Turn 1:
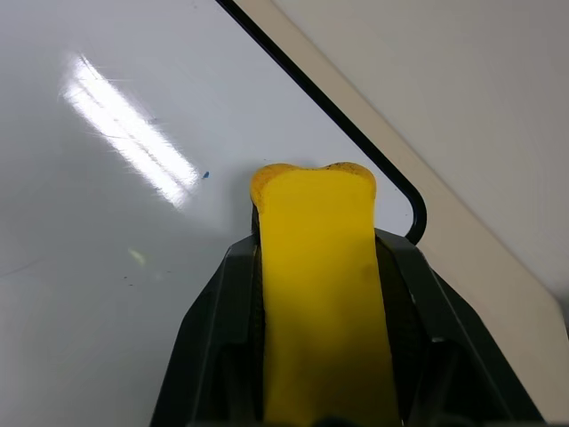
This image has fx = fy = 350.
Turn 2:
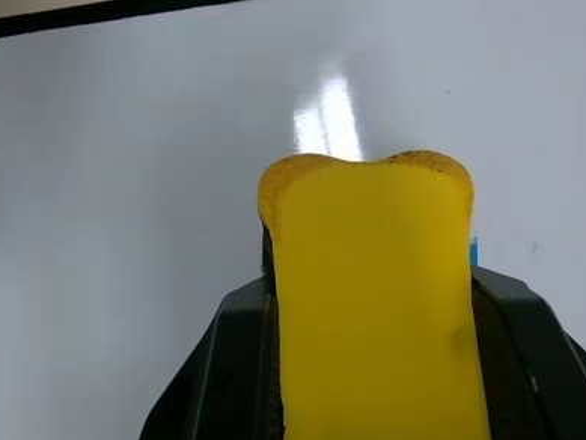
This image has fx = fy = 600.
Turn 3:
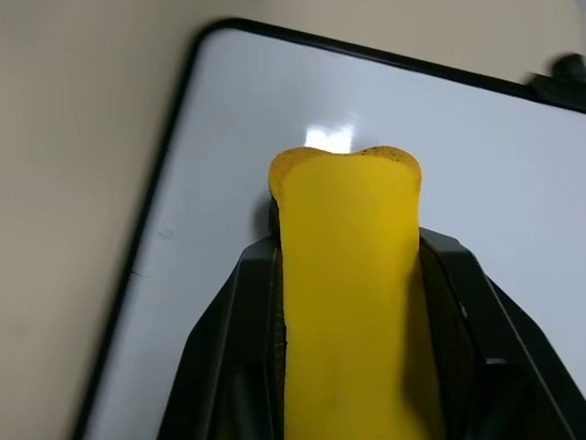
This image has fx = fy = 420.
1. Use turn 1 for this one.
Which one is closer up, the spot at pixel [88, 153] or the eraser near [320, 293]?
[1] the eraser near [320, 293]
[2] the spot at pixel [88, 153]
1
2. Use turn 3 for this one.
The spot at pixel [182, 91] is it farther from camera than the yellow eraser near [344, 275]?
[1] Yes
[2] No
1
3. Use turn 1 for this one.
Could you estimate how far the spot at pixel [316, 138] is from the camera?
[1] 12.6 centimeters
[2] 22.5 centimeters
1
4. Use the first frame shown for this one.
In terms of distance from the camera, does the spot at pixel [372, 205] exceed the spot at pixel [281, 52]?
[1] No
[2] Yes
1
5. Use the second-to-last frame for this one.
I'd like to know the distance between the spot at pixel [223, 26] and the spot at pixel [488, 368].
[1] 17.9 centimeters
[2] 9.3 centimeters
2
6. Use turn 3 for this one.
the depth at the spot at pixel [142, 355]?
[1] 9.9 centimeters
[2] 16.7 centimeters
1
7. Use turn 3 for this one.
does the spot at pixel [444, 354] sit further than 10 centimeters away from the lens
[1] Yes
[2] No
2
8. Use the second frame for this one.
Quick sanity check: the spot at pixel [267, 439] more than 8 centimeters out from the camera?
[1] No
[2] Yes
1
